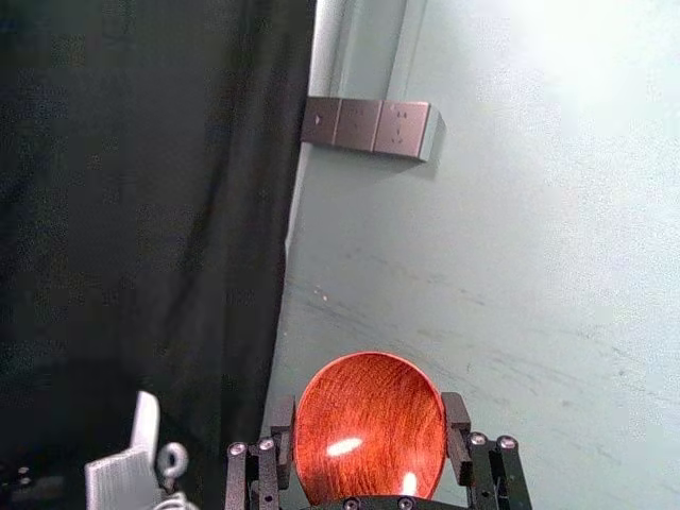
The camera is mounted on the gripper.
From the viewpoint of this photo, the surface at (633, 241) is 53.4 centimeters away.
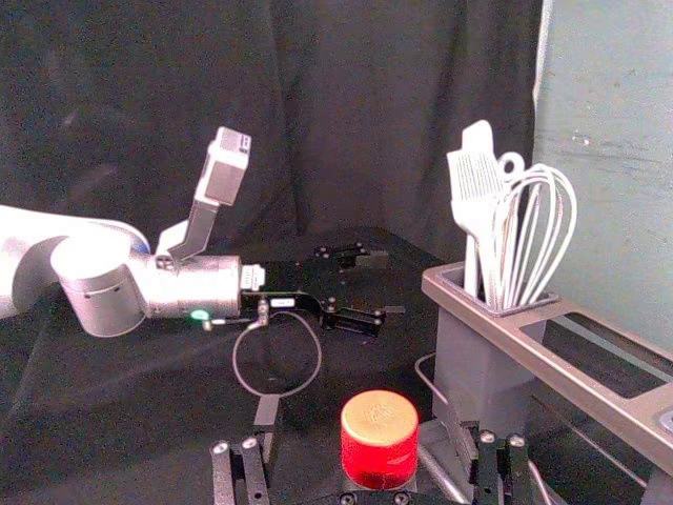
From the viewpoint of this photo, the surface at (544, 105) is 80.3 centimeters away.
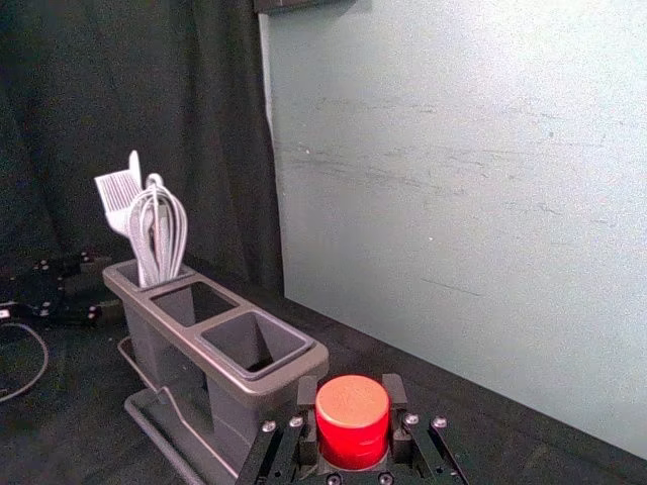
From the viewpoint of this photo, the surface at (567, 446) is 36.9 centimeters away.
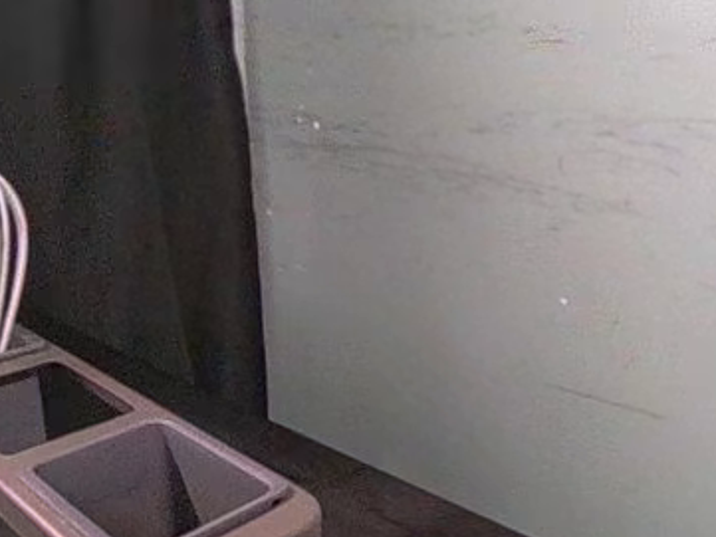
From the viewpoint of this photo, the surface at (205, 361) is 102.6 centimeters away.
